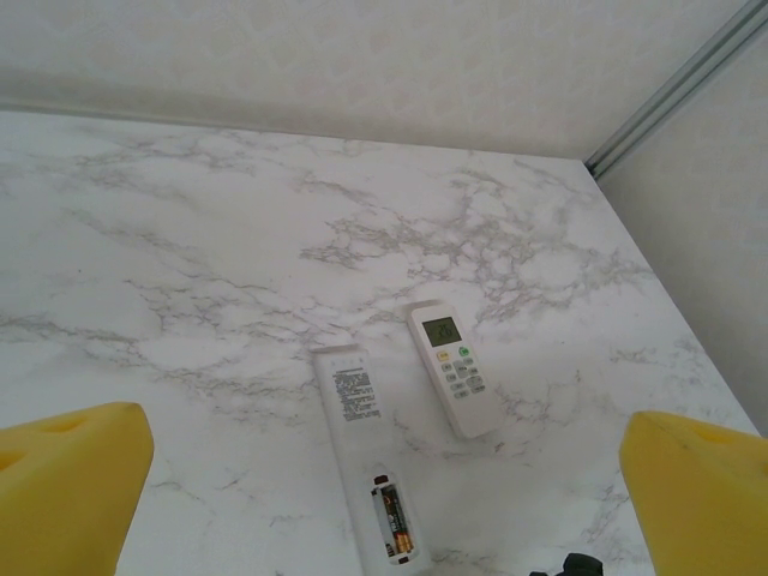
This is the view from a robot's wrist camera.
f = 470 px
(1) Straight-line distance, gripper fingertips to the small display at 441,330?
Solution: 14.6 inches.
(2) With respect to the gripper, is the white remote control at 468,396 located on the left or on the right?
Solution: Right.
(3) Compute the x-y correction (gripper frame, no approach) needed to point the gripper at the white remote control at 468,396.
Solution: Right by 2.9 inches and down by 9.0 inches.
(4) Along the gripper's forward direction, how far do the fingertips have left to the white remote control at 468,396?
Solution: 10.2 inches.
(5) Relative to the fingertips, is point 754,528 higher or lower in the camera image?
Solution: Lower.
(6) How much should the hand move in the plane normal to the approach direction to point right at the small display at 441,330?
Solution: Right by 2.0 inches and down by 7.6 inches.
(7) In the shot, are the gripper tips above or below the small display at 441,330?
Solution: Below.
